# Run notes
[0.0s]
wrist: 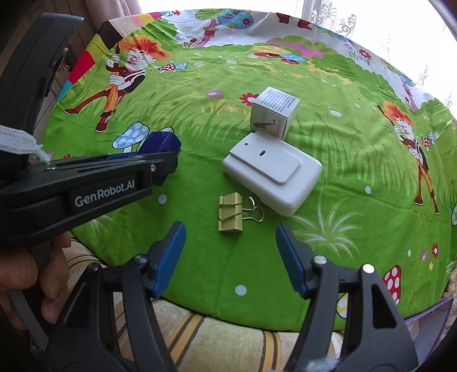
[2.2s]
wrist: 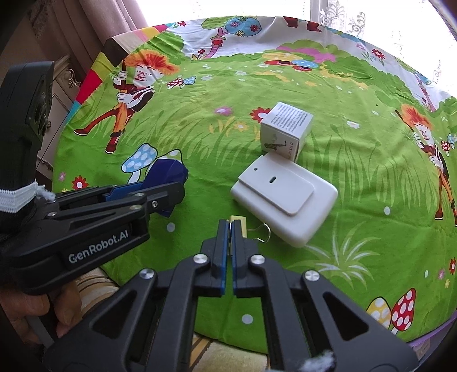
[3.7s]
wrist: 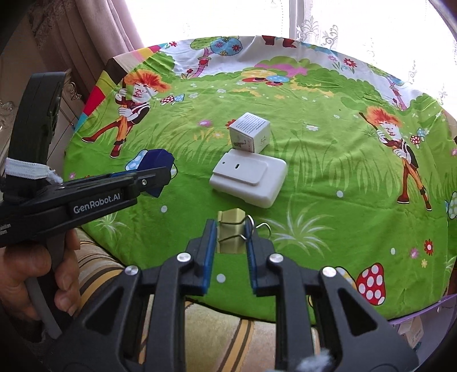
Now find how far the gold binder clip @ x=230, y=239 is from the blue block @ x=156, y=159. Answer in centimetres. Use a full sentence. The direct distance between the blue block @ x=156, y=159 and the gold binder clip @ x=230, y=239 works out to 10.7 centimeters.
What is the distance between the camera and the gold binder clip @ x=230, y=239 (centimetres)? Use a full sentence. The gold binder clip @ x=230, y=239 has a depth from the camera of 11.7 centimeters.
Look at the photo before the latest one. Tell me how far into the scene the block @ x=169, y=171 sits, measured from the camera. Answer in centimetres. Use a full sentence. From where the picture was taken, the block @ x=169, y=171 is about 14.3 centimeters away.
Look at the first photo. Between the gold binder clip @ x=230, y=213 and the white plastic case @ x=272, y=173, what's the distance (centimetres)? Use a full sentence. The real-world distance between the gold binder clip @ x=230, y=213 and the white plastic case @ x=272, y=173 is approximately 4.9 centimeters.
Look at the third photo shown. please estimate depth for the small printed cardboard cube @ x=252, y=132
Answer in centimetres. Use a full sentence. The z-distance from the camera to the small printed cardboard cube @ x=252, y=132 is 21.3 centimeters.
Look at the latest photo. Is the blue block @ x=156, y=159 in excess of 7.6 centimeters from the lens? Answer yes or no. Yes.
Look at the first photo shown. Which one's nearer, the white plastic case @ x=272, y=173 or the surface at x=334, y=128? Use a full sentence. Checking the white plastic case @ x=272, y=173 against the surface at x=334, y=128, the one with less depth is the white plastic case @ x=272, y=173.
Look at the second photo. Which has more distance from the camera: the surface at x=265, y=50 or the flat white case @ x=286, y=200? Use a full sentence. Of the flat white case @ x=286, y=200 and the surface at x=265, y=50, the more distant from the viewpoint is the surface at x=265, y=50.
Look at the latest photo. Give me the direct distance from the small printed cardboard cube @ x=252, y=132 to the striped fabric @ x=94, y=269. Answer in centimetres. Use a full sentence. The distance of the small printed cardboard cube @ x=252, y=132 from the striped fabric @ x=94, y=269 is about 25.2 centimeters.
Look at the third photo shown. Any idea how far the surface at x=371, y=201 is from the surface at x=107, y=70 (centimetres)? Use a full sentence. The straight-line distance between the surface at x=371, y=201 and the surface at x=107, y=70 is 58.3 centimeters.
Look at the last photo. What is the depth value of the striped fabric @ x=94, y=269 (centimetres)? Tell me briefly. The scene depth at the striped fabric @ x=94, y=269 is 13.1 centimeters.
